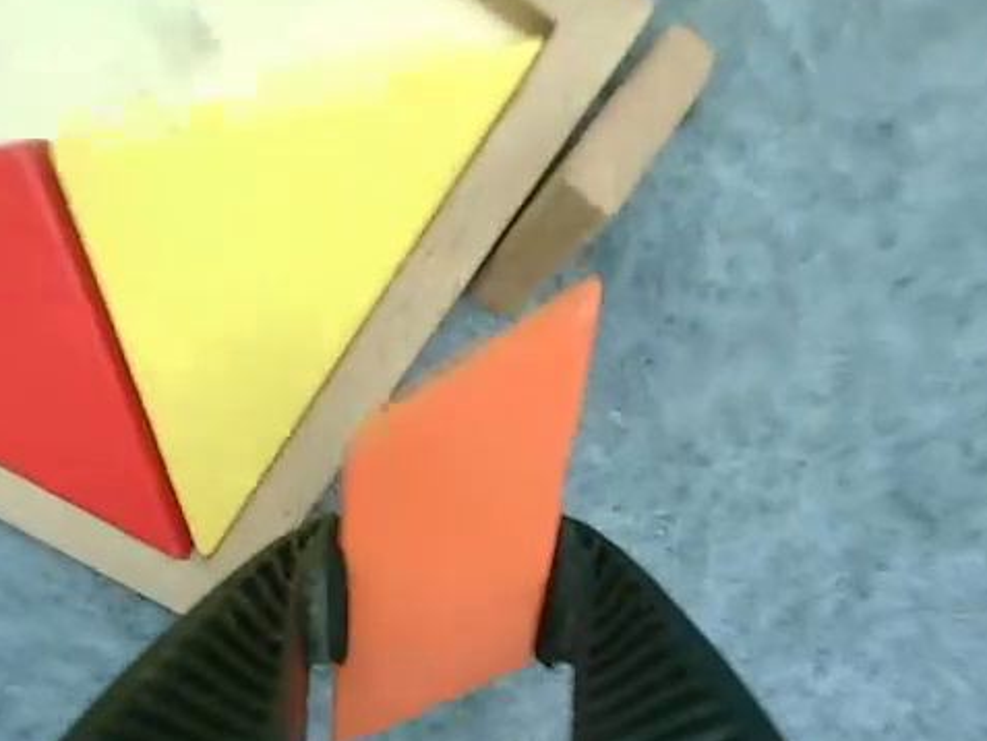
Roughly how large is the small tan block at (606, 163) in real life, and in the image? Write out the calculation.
Actual size ≈ 4.6 cm
Edges: (497, 309), (701, 37)
Size in the image = √((701 - 497)² + (309 - 37)²) = 340 px
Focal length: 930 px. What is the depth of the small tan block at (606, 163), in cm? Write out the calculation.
Distance from the camera = focal length · actual size / size in the image = 930 · 4.6 / 340 = 12.6 cm
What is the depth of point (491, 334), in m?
0.145
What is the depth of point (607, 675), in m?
0.096
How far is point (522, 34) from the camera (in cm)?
12.4
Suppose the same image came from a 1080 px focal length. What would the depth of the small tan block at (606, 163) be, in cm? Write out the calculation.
Distance from the camera = focal length · actual size / size in the image = 1080 · 4.6 / 340 = 14.6 cm
